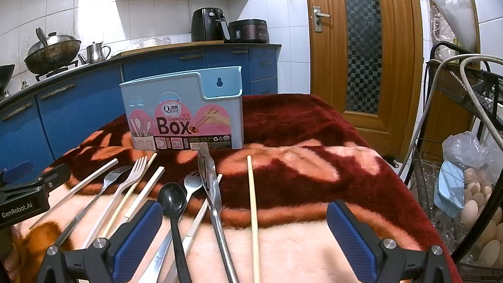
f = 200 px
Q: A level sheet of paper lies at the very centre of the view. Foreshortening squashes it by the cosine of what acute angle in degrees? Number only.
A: 64
